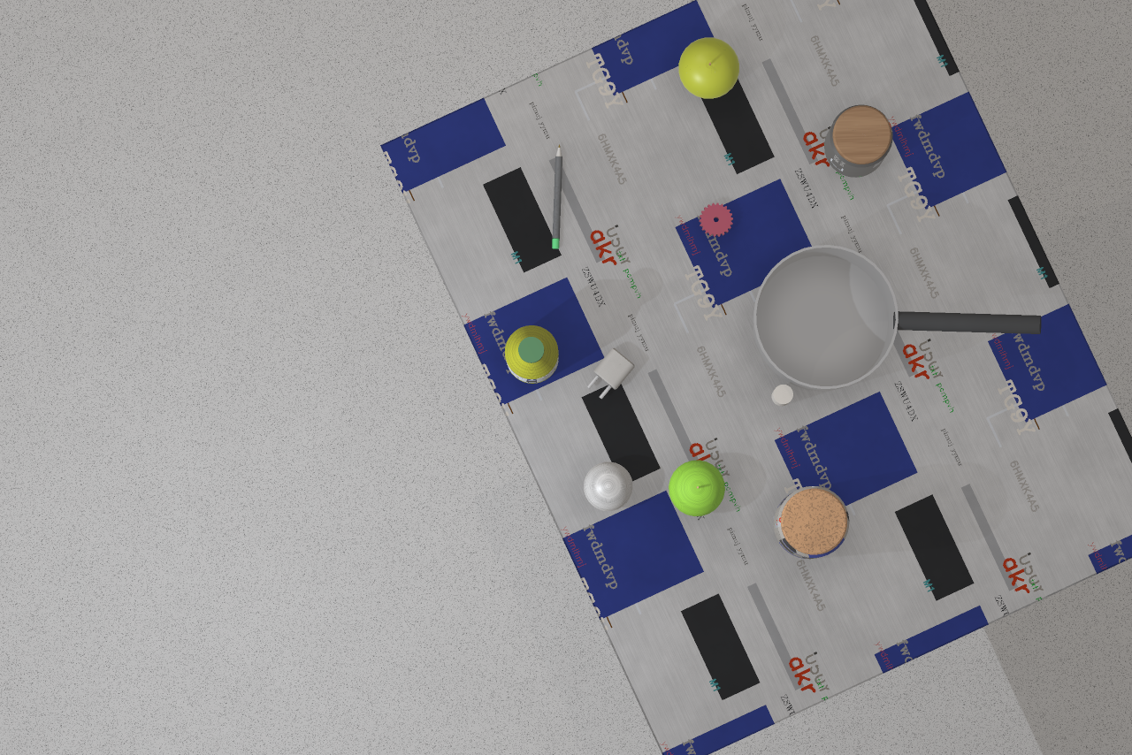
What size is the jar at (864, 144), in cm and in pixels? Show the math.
Actual size ≈ 7.3 cm
Opposite edges: (830, 127), (886, 155)
Size in pixels = √((886 - 830)² + (155 - 127)²) = 63 px
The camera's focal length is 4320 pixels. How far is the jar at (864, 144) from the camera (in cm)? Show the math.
Depth = focal length × actual size / size in pixels = 4320 × 7.3 / 63 = 500.6 cm
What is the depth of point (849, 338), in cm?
516.9
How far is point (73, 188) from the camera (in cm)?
587.0
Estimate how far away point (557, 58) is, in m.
5.877
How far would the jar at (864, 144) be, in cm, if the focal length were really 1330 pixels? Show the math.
Depth = focal length × actual size / size in pixels = 1330 × 7.3 / 63 = 154.1 cm
